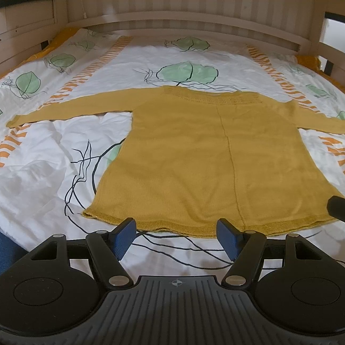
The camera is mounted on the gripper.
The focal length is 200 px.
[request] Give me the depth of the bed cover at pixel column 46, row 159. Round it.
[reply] Around 32 centimetres.
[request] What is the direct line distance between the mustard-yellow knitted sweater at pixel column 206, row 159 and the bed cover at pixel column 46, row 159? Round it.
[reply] It's about 30 centimetres.
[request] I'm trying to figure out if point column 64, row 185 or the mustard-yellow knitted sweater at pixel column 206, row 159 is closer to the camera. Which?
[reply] It looks like point column 64, row 185 is nearer.
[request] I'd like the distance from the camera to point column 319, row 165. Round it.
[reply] Around 33 centimetres.
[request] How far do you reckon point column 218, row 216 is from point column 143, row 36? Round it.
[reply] That's roughly 135 centimetres.
